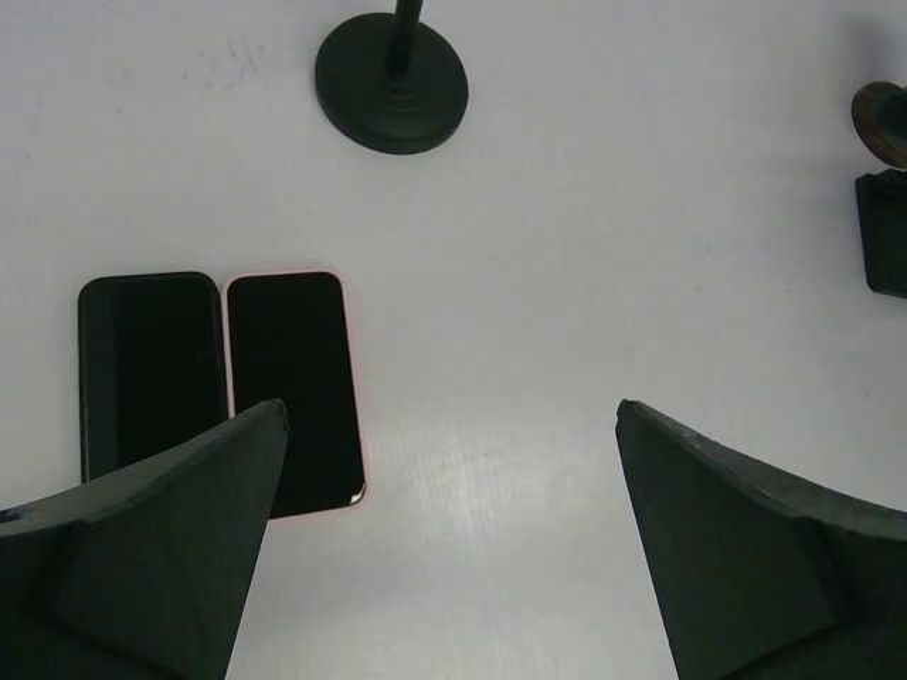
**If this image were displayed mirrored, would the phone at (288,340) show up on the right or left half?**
right

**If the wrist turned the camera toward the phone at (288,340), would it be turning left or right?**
left

